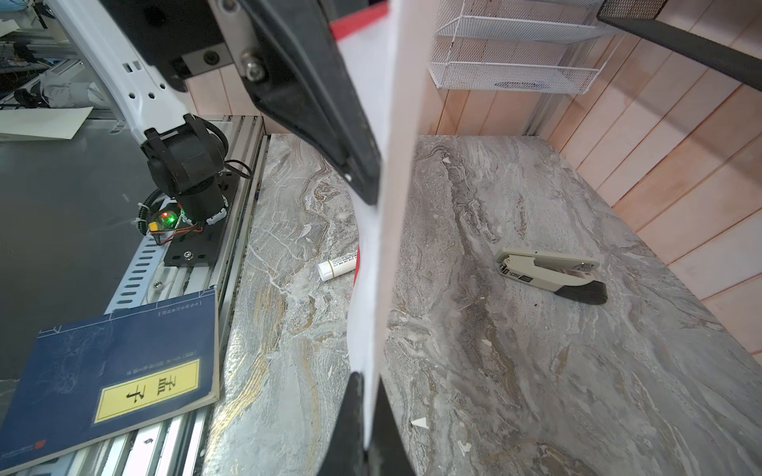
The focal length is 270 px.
[request] Would the horizontal pixel coordinate of the centre be smaller than that of the stapler?
[reply] yes
[request] Would someone who claims the stapler lies left of the image centre be mistaken?
[reply] yes
